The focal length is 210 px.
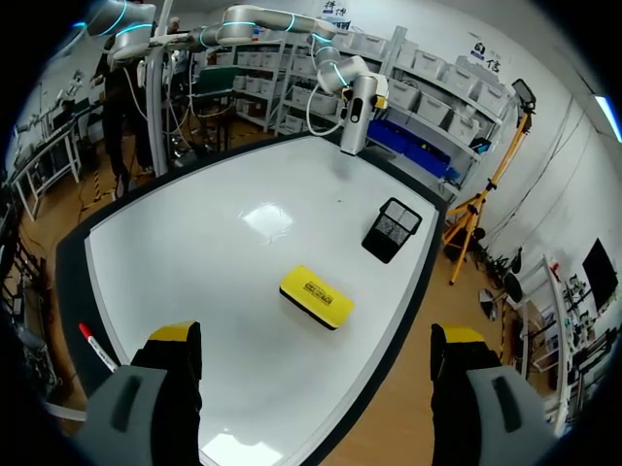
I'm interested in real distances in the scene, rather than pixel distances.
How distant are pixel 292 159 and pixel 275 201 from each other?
22.0 cm

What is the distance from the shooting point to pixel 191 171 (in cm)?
45.6

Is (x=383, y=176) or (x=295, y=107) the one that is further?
(x=295, y=107)

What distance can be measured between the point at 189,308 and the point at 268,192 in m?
0.31

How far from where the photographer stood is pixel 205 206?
38.8 centimetres

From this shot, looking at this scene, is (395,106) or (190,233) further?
(395,106)

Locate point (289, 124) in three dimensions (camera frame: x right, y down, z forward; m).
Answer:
(-0.356, -1.495, 2.400)

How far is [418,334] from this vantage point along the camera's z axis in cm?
114.3

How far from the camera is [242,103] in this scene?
8.636 ft

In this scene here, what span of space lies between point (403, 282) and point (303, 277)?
211 millimetres

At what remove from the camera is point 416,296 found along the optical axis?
36.3 centimetres

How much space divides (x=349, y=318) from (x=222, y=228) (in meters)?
0.28

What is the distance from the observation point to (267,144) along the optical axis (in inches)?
25.35

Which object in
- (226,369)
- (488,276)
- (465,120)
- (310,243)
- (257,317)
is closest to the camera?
(226,369)

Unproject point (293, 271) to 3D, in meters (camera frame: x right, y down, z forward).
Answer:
(-0.036, 0.052, 0.311)

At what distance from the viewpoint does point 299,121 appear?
7.523ft

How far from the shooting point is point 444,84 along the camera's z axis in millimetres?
1120

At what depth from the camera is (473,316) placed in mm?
1318

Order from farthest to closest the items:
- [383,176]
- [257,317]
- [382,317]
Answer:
1. [383,176]
2. [382,317]
3. [257,317]

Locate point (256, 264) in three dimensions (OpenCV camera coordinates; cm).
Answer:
(-10.0, 4.5, 33.1)

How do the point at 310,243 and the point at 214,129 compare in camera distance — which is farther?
the point at 214,129

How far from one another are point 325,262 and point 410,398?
3.743ft

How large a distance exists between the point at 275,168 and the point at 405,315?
48.7 cm
